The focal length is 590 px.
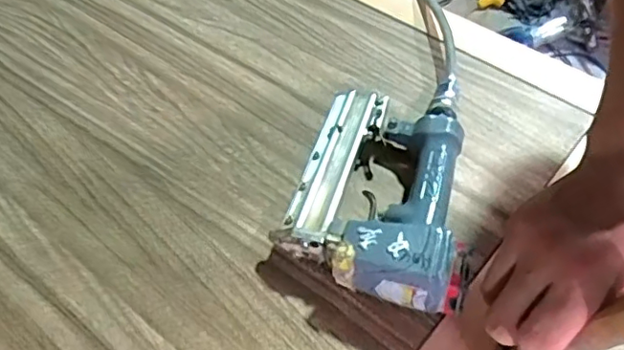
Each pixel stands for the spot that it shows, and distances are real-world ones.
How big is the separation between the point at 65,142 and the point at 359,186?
11.00 inches

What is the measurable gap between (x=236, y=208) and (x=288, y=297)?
0.308ft

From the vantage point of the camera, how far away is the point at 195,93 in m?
0.591

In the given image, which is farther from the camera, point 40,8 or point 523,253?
point 40,8

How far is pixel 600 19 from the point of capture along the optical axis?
1640 millimetres

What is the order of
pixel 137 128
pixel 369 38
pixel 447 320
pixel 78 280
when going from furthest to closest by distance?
pixel 369 38, pixel 137 128, pixel 78 280, pixel 447 320

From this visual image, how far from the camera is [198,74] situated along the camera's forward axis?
0.608 metres

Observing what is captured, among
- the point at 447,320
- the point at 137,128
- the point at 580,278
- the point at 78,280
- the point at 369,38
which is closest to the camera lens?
the point at 580,278

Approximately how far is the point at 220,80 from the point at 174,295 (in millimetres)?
235

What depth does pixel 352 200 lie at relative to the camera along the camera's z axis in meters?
0.513

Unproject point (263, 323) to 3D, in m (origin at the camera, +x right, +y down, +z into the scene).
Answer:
(-0.036, 0.110, 0.440)

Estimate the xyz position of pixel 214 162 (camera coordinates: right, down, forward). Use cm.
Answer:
(-8.8, -1.2, 53.8)

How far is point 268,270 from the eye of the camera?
46.7 cm

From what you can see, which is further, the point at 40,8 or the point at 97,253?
the point at 40,8

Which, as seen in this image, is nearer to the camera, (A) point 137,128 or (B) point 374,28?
(A) point 137,128

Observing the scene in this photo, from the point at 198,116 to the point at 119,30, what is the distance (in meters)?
0.173

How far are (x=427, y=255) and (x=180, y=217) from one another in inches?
8.32

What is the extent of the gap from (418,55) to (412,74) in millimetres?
26

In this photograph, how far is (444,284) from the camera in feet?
1.323

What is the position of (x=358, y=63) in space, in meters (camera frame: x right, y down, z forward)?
(0.047, -0.114, 0.606)

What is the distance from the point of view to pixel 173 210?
1.659 feet

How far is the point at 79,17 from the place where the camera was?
2.202 feet

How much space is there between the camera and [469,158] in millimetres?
524
